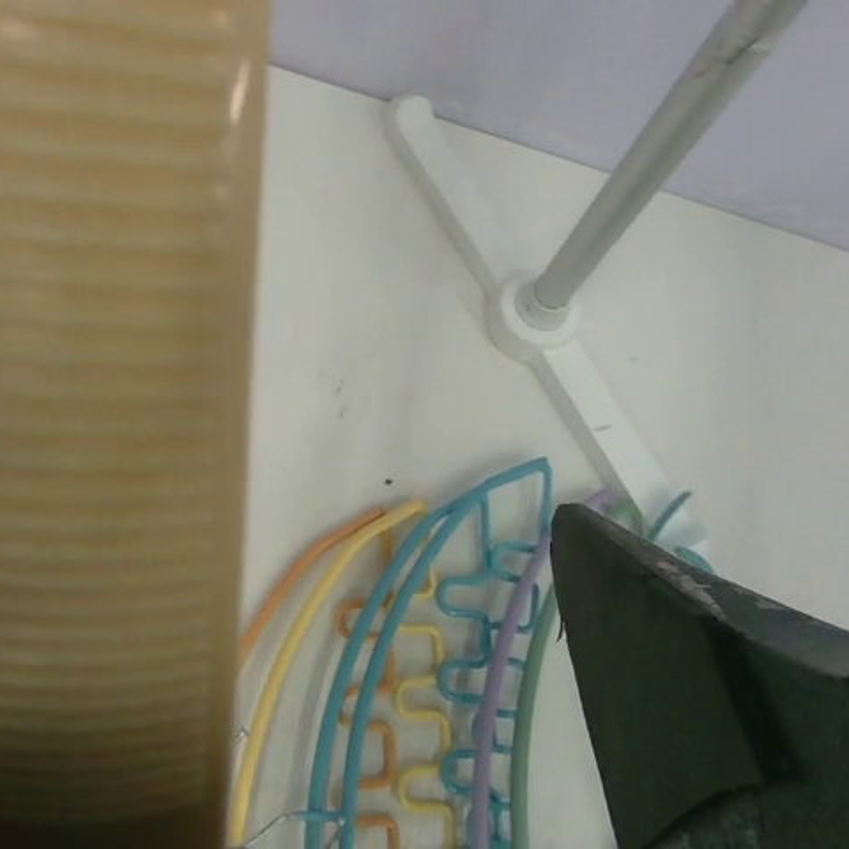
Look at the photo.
hmm, the tan ribbed strip at pixel (66, 407)... left of my hand or right?
Answer: left
What's the distance to the tan ribbed strip at pixel (66, 407) from the camera position?
Answer: 0.058m
